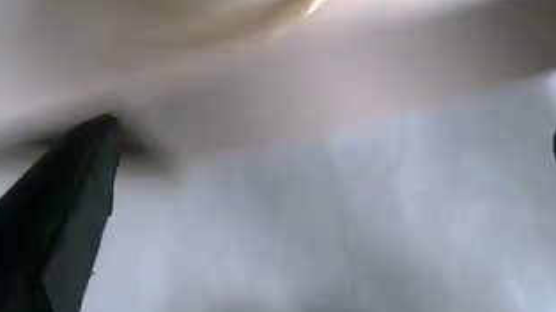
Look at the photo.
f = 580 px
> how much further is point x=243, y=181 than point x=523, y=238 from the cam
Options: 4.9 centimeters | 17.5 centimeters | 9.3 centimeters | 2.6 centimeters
9.3 centimeters
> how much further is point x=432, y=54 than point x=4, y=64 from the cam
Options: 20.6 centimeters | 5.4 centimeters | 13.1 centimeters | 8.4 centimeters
20.6 centimeters
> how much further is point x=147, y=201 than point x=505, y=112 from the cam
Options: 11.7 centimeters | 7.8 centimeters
11.7 centimeters
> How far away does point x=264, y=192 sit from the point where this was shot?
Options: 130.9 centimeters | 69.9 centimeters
69.9 centimeters
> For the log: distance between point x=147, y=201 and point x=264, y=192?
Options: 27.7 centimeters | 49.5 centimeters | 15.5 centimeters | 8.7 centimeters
15.5 centimeters
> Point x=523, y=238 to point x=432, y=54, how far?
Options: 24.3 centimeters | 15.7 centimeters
24.3 centimeters
